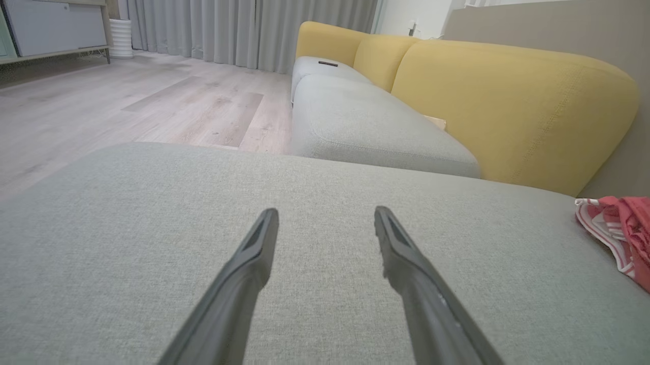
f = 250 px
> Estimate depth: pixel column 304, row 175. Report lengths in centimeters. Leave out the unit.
38.7
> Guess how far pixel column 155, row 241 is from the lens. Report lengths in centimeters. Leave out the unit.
22.9
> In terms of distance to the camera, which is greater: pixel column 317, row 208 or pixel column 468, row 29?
pixel column 468, row 29
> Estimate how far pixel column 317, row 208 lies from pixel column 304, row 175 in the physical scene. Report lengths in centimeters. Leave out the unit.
9.1
